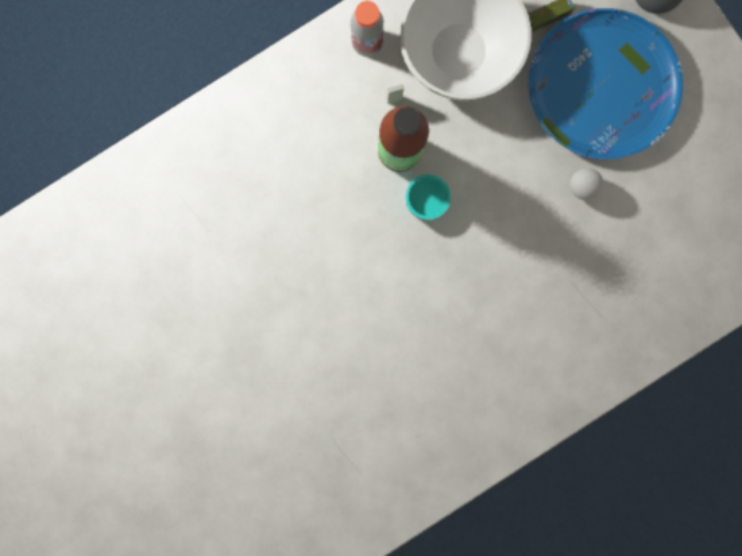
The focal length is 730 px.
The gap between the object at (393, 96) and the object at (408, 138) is 3.6 cm.
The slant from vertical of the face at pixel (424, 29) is 47°.
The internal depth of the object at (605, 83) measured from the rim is 1.5 cm.
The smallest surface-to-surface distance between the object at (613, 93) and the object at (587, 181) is 1.5 cm.
